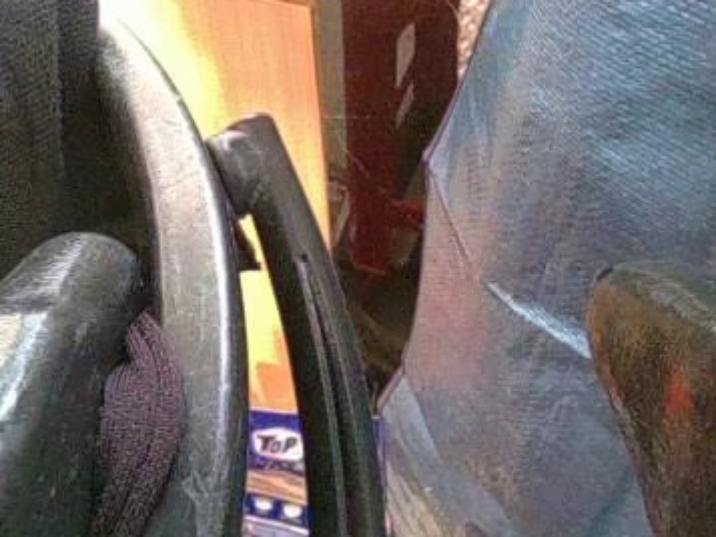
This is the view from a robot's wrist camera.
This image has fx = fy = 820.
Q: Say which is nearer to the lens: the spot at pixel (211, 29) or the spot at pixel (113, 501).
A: spot at pixel (113, 501)
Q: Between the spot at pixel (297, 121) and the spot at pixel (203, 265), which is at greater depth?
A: spot at pixel (297, 121)
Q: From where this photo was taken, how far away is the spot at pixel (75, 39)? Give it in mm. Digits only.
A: 129
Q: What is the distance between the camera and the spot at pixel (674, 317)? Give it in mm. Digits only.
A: 84
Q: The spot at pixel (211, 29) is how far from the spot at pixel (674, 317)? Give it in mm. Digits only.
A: 490
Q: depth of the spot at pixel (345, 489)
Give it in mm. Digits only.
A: 102
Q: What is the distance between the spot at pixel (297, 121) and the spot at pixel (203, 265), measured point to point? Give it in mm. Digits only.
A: 469
